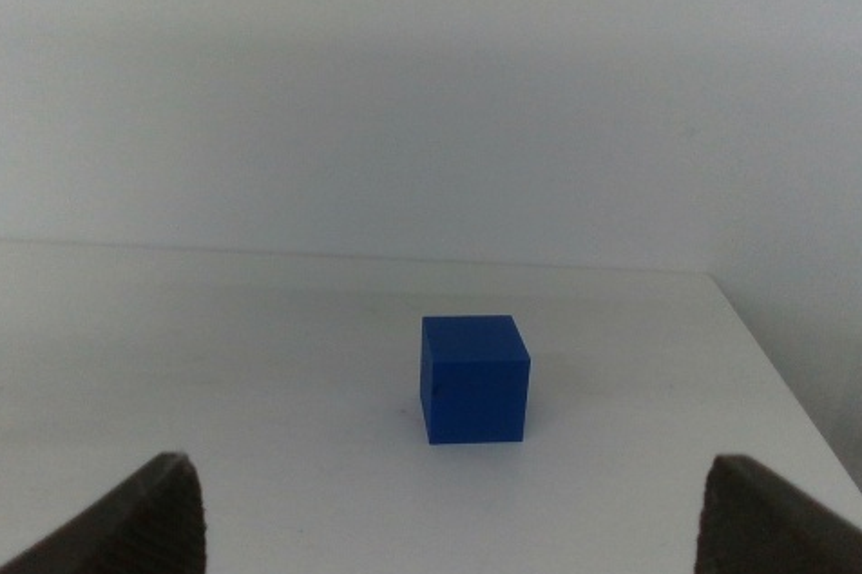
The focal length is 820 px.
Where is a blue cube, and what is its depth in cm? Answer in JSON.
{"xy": [475, 359], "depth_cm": 41.1}
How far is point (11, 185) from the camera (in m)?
0.67
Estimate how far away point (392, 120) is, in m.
0.62
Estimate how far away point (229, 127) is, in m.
0.63
